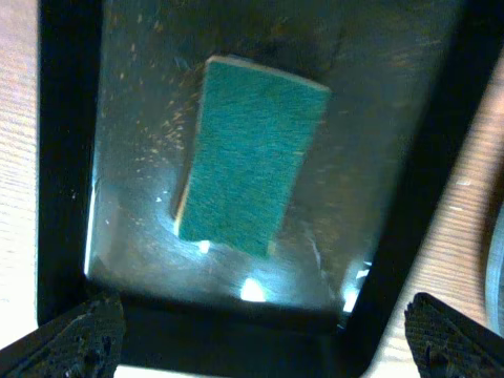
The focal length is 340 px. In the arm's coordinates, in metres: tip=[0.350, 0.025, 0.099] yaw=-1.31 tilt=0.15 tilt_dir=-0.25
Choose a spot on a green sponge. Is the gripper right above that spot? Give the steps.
Green sponge: at (249, 155)
Going straight down, the gripper lands at: (251, 208)
Offset right in the picture ≈ -0.001 m
Offset up in the picture ≈ 0.026 m
Picture right, in the arm's axes = (cos(yaw), sin(yaw)) = (cos(-1.31), sin(-1.31)) = (0.258, -0.966)
Picture up, in the arm's axes = (-sin(yaw), cos(yaw)) = (0.966, 0.258)
Move = offset right · picture right + offset up · picture up = -0.001 · (0.258, -0.966) + 0.026 · (0.966, 0.258) = (0.025, 0.008) m
New position = tip + move = (0.350, 0.025) + (0.025, 0.008) = (0.375, 0.033) m
Distance to move = √(0.025² + 0.008²) = 0.026 m
Lined up (within 0.02 m)? 0.026 ≥ 0.02, so no
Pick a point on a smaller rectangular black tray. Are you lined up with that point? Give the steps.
Smaller rectangular black tray: at (420, 158)
Going straight down, the gripper lands at: (251, 208)
Offset right in the picture ≈ 0.093 m
Offset up in the picture ≈ 0.021 m
Picture right, in the arm's axes = (cos(yaw), sin(yaw)) = (cos(-1.31), sin(-1.31)) = (0.258, -0.966)
Picture up, in the arm's axes = (-sin(yaw), cos(yaw)) = (0.966, 0.258)
Move = offset right · picture right + offset up · picture up = 0.093 · (0.258, -0.966) + 0.021 · (0.966, 0.258) = (0.044, -0.084) m
New position = tip + move = (0.350, 0.025) + (0.044, -0.084) = (0.394, -0.059) m
Distance to move = √(0.044² + (-0.084)²) = 0.095 m
Lined up (within 0.02 m)? 0.095 ≥ 0.02, so no
